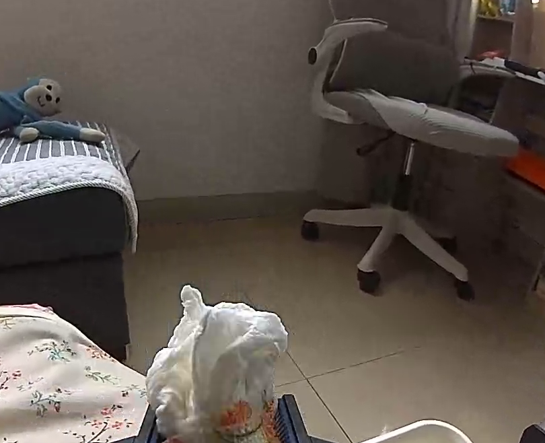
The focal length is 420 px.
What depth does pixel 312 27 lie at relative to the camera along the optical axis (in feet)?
4.180

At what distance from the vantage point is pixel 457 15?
4.062 feet

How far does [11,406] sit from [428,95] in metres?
1.368

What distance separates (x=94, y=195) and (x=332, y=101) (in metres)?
0.802

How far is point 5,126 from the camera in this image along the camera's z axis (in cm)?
74.3

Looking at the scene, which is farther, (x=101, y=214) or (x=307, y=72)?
(x=307, y=72)

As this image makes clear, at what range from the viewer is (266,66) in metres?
1.267

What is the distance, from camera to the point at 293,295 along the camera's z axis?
1.014 metres

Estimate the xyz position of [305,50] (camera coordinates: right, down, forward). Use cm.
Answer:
(12.0, -57.2, 129.6)

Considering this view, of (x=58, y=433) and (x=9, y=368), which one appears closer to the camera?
(x=58, y=433)

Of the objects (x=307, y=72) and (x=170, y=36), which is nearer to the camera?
(x=170, y=36)

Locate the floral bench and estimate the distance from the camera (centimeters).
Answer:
(30, 374), 33.5 centimeters

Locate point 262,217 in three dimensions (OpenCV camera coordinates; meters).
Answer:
(-0.036, -0.016, 1.449)

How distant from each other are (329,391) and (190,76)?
941mm

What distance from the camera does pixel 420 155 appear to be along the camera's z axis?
1.235 metres

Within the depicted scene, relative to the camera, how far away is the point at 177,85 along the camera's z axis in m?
1.168

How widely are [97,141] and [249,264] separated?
22.00 inches

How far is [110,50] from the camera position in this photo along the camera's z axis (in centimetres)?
103.9
